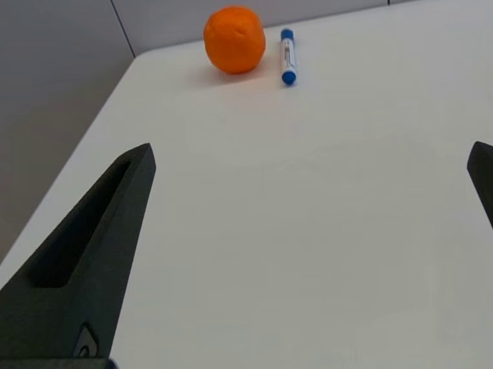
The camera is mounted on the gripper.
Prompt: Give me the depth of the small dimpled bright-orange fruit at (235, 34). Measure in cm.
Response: 47.6 cm.

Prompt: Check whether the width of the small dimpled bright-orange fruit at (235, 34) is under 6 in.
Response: Yes.

